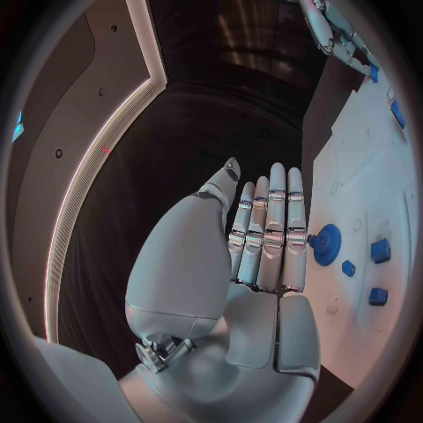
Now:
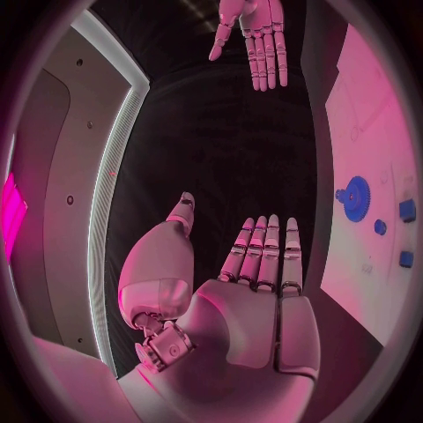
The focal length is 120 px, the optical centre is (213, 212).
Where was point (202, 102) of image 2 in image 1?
[207, 122]
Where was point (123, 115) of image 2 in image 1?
[134, 100]
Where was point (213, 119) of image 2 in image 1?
[212, 141]
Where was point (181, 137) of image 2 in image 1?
[178, 145]
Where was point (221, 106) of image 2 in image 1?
[223, 133]
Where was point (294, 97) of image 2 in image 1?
[290, 149]
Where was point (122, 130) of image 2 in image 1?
[128, 114]
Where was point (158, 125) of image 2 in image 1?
[161, 125]
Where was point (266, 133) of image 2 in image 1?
[257, 172]
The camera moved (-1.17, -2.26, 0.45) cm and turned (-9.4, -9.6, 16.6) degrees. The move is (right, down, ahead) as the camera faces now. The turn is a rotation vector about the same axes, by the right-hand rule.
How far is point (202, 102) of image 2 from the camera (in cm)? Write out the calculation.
Same point in image 1: (207, 122)
Lens distortion: too large to triangulate
Estimated depth ≈ 75.9 cm
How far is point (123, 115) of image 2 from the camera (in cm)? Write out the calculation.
Same point in image 1: (134, 100)
Lens distortion: too large to triangulate
Estimated depth ≈ 103.1 cm
